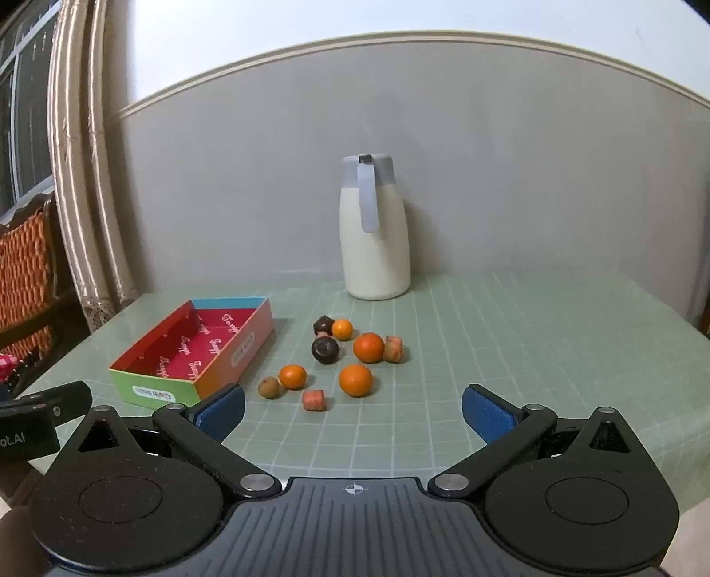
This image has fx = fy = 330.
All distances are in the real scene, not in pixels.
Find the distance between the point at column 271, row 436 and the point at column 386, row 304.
~339 mm.

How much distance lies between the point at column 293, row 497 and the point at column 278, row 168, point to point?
~729 mm.

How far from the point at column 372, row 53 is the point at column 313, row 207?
~373 mm.

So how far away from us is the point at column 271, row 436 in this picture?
~323 mm.

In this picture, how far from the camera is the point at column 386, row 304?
~597 mm.

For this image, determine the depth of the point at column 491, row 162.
~616 mm.

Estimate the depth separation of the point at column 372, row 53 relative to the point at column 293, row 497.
~502 mm.

